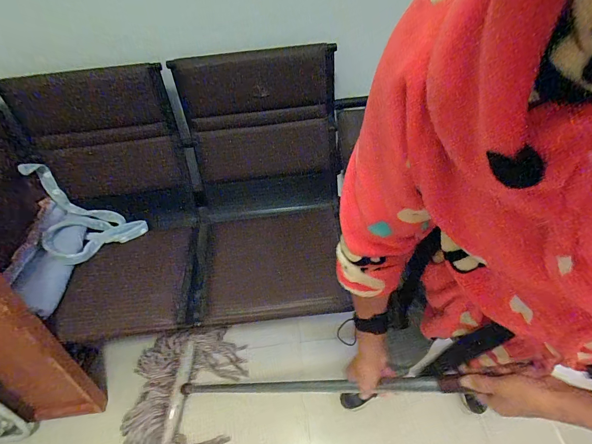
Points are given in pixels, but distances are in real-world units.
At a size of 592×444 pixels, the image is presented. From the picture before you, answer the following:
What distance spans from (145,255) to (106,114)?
0.560 metres

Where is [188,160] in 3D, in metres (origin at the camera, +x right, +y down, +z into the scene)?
(-0.445, -0.257, 1.302)

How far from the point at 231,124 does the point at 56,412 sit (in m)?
1.333

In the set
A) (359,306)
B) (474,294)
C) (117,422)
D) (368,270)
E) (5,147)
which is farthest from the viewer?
(117,422)

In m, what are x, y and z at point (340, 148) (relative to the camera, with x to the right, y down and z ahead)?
(0.185, -0.307, 1.303)

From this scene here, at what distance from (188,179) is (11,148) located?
2.025 feet

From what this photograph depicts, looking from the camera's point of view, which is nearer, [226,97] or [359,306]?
[359,306]

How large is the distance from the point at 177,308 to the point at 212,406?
17.19 inches

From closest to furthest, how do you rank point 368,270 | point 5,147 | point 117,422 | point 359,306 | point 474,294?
point 474,294
point 368,270
point 359,306
point 5,147
point 117,422

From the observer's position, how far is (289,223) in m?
1.356

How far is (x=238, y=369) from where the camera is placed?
129.6 centimetres

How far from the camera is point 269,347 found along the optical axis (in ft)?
4.462

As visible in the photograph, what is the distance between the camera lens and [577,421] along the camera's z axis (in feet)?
1.191

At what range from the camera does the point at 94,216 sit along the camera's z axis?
1.312 m

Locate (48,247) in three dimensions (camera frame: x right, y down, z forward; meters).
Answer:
(-0.903, 0.091, 1.143)

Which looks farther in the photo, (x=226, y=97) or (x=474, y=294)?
(x=226, y=97)

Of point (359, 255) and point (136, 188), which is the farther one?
point (136, 188)

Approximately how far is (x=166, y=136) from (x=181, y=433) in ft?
3.664

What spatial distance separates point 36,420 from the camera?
3.983 feet

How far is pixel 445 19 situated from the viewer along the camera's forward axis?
7.22 inches

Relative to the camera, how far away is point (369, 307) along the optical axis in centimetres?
49.8

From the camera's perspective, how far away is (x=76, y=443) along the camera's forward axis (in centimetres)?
142.6

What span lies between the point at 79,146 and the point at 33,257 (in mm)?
433
